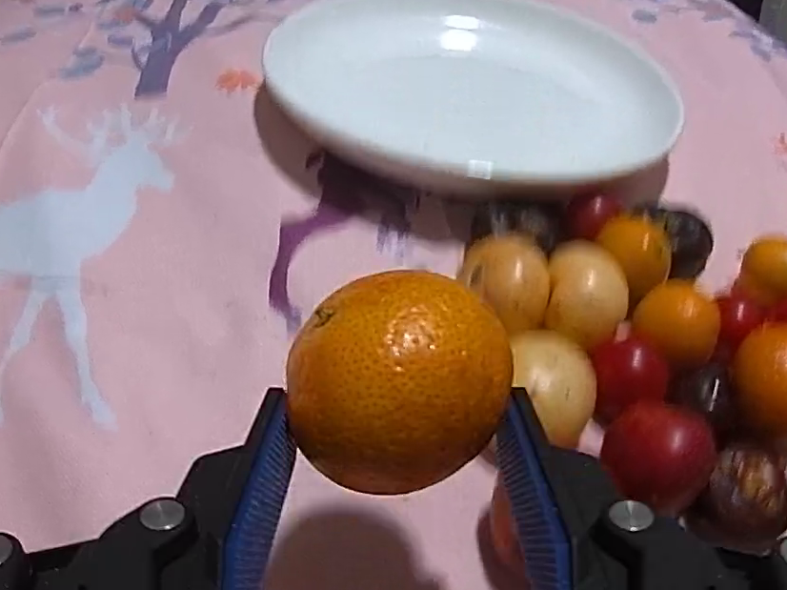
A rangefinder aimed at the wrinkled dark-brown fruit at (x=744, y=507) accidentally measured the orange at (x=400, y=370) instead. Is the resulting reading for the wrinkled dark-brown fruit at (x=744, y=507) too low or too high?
Too low

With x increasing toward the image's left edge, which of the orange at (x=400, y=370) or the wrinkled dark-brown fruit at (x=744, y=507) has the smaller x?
The wrinkled dark-brown fruit

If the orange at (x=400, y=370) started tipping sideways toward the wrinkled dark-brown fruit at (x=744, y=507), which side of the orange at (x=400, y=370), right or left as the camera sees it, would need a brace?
Right

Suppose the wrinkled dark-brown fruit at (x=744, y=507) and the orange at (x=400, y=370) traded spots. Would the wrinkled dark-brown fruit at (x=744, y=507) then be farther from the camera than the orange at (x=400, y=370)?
No

